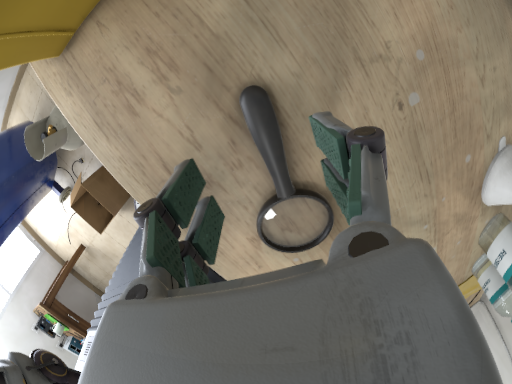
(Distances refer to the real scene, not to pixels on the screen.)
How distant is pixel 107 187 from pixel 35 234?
67.49 inches

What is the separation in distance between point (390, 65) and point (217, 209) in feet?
0.639

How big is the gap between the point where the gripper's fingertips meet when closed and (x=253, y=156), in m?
0.076

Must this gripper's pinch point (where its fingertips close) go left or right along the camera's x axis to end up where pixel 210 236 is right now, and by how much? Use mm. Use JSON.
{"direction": "left", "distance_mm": 31}

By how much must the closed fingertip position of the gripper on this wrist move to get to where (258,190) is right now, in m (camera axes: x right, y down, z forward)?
(-0.002, 0.005, 0.091)

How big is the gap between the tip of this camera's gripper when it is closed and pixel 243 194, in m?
0.095

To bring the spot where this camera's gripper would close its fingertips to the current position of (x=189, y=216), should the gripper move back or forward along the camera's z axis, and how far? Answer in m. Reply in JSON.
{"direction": "back", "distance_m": 0.019}

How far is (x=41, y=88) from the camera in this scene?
32.73 inches

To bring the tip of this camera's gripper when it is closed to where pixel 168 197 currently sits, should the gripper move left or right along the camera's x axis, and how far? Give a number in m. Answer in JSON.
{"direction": "left", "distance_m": 0.045}

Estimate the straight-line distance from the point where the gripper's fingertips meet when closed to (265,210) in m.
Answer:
0.090

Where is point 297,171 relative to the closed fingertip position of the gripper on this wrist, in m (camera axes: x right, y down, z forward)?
(0.036, -0.013, 0.079)

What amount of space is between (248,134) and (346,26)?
0.131 metres

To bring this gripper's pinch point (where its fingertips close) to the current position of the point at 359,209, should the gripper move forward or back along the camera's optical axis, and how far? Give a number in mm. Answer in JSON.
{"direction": "back", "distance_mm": 79}

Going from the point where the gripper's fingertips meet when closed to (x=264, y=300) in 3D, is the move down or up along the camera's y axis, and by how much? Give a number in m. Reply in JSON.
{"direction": "down", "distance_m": 0.025}

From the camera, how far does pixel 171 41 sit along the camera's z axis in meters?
0.143

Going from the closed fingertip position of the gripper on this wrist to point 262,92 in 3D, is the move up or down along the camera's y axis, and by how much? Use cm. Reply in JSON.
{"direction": "up", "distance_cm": 6.9}

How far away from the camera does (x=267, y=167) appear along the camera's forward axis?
0.636 feet

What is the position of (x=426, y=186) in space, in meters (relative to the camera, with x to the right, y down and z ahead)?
(0.212, -0.007, 0.216)

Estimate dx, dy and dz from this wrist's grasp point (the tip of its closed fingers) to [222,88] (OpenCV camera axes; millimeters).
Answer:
(-32, -79, 38)

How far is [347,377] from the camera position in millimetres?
19
